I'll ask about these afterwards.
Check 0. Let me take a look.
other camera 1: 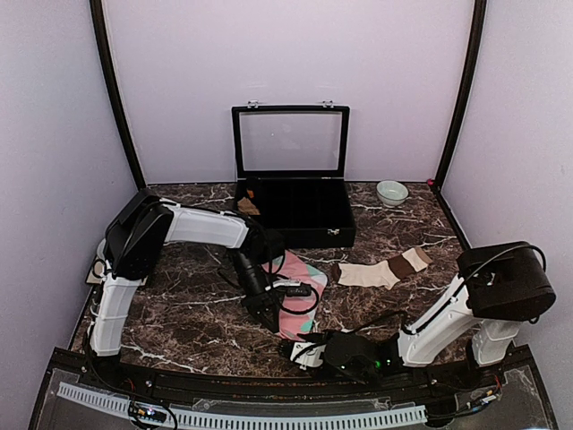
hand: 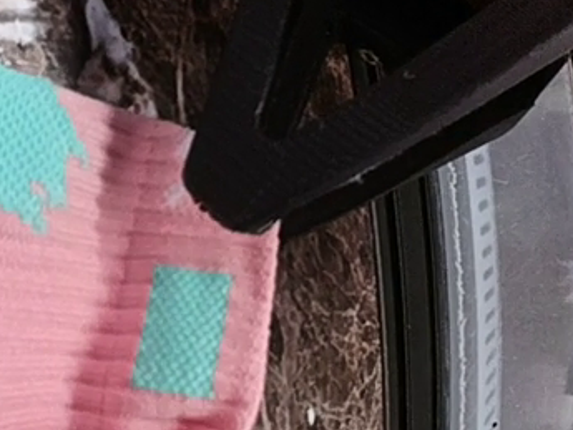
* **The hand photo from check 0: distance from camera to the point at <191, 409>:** 9.1 centimetres
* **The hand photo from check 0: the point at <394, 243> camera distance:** 19.8 centimetres
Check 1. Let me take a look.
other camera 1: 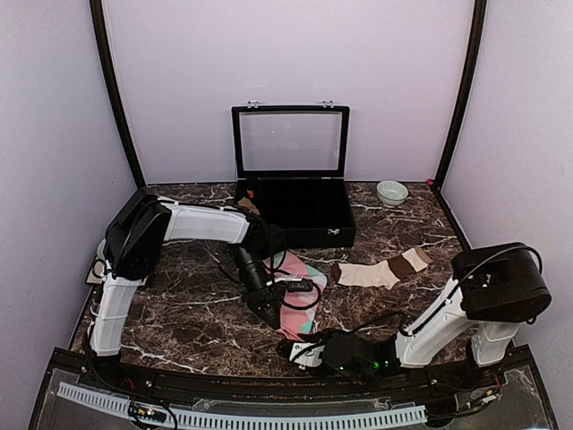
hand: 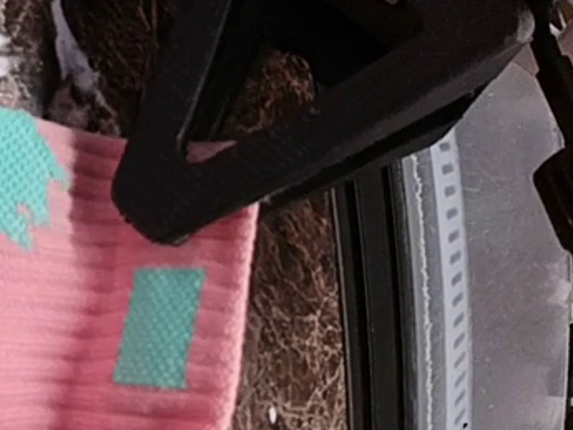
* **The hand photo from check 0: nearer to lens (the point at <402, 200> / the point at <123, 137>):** the point at <123, 137>
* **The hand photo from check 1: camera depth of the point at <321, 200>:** 18.9 centimetres
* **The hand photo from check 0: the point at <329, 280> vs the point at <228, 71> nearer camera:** the point at <228, 71>
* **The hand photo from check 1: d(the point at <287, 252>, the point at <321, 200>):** 2.5 centimetres
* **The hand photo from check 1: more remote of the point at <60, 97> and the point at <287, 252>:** the point at <287, 252>
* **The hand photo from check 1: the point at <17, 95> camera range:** 10.3 centimetres
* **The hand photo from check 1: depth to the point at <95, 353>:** 9.9 centimetres
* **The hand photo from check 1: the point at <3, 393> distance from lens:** 8.9 centimetres
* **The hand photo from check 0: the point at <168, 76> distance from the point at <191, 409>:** 6.9 centimetres
